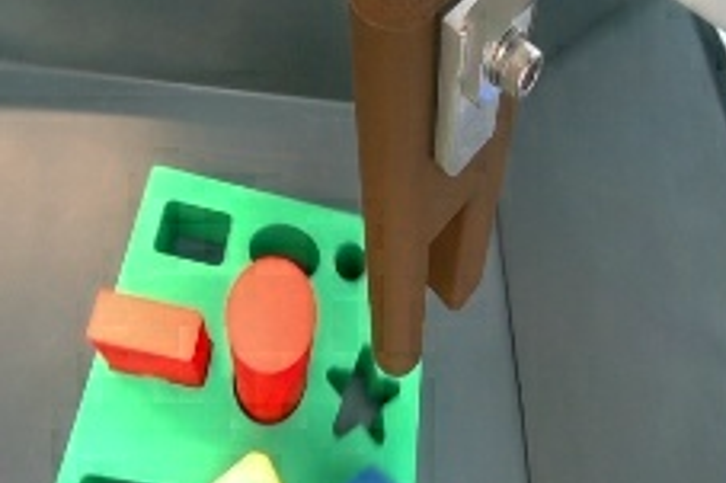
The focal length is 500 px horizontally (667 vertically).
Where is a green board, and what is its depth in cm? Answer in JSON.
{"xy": [193, 238], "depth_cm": 42.5}
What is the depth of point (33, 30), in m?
0.442
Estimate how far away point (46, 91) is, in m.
0.453
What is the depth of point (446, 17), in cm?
12.1
